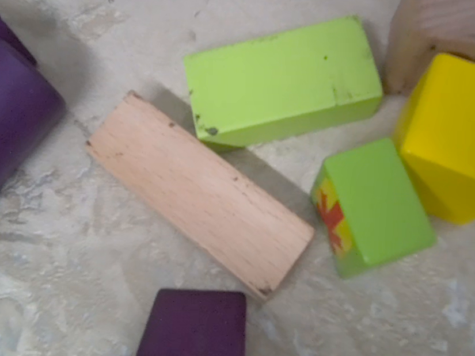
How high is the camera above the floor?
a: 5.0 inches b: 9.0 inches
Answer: a
